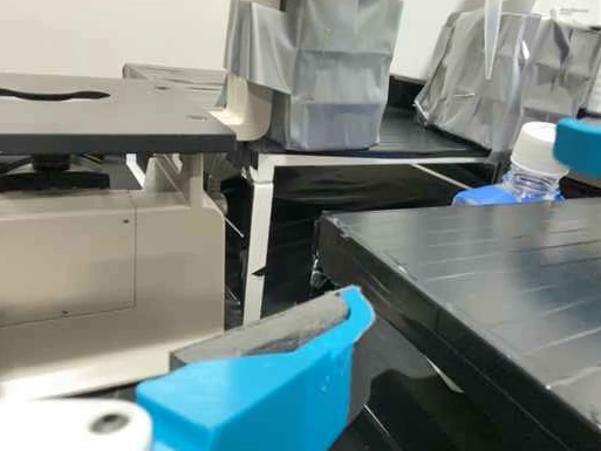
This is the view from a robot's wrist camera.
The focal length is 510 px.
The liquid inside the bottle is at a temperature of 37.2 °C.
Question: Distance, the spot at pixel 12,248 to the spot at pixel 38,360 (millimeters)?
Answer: 78 millimeters

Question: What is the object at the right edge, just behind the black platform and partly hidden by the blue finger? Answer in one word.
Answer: Bottle

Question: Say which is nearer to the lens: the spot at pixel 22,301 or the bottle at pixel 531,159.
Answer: the spot at pixel 22,301

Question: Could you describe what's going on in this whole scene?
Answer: This looks like a lab or workshop bench, with beige equipment topped by a dark plate on the left and a black-covered platform on the right. Objects wrapped in grey sheeting stand at the back, near a clear bottle with a white lid. Bright blue gripper fingers reach in from the bottom and the right edge.

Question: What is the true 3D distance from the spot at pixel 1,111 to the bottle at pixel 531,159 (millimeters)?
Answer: 338 millimeters

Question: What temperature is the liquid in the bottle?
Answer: The liquid in the bottle is at 37.2 °C.

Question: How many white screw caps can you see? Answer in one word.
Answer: One

